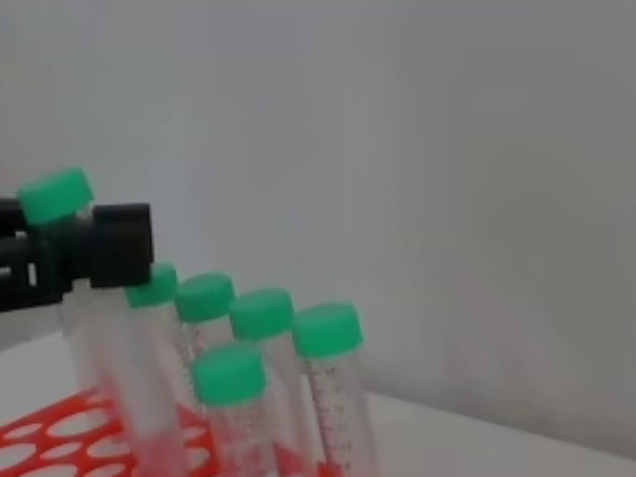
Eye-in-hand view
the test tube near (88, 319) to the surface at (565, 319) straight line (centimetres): 20
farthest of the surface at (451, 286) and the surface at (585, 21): surface at (451, 286)
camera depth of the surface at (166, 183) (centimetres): 75
